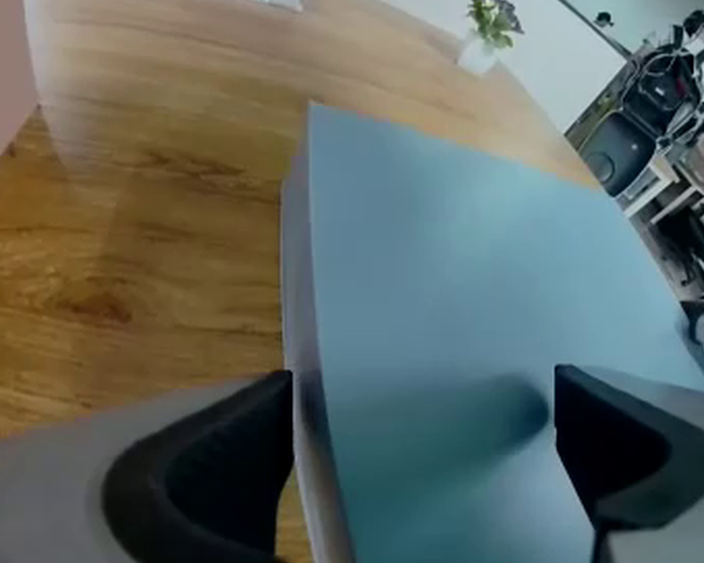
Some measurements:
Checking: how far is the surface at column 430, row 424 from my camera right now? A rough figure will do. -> Roughly 9 cm.
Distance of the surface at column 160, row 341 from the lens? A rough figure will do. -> 13 cm, roughly.
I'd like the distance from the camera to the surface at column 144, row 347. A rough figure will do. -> 13 cm, roughly.
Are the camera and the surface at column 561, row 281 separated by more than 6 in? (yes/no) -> No
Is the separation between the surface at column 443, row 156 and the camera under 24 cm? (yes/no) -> Yes
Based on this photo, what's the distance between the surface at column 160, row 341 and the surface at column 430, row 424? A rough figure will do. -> That's roughly 11 cm.
